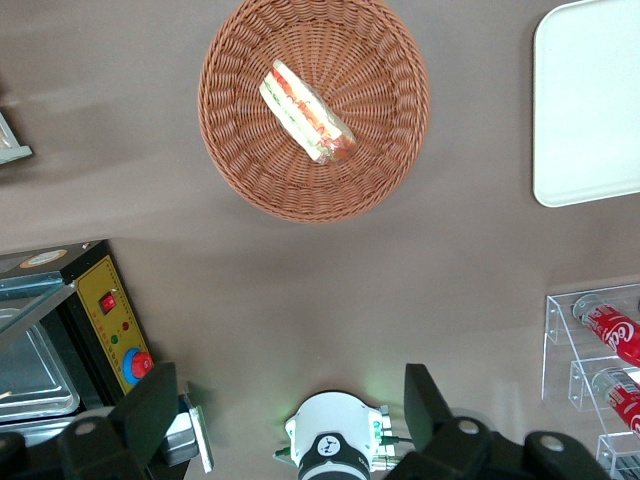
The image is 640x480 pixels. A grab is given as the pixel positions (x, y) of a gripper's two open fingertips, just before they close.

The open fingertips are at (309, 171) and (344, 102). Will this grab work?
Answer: Yes

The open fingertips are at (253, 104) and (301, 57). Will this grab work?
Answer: No

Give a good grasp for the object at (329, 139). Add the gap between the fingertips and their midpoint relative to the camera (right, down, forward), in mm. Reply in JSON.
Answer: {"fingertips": [[279, 142], [330, 91]], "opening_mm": 85, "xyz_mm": [-22, -151, 458]}

